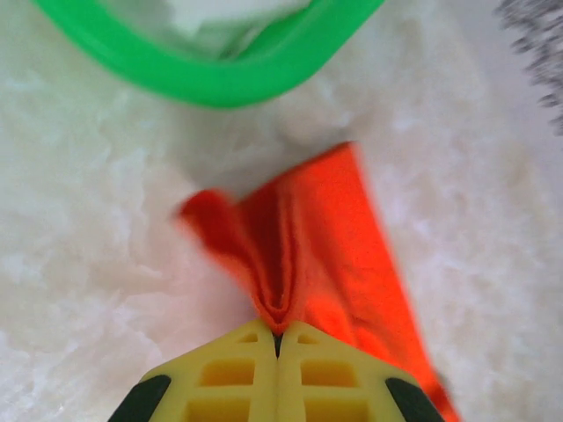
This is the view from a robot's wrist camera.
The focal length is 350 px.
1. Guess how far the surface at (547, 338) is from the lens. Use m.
About 0.383 m.
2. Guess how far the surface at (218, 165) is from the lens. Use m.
About 0.221 m.
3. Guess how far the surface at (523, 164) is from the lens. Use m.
About 0.362 m.
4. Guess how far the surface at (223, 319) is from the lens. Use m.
About 0.223 m.
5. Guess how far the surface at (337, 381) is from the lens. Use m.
About 0.073 m.
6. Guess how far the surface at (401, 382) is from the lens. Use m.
About 0.063 m.
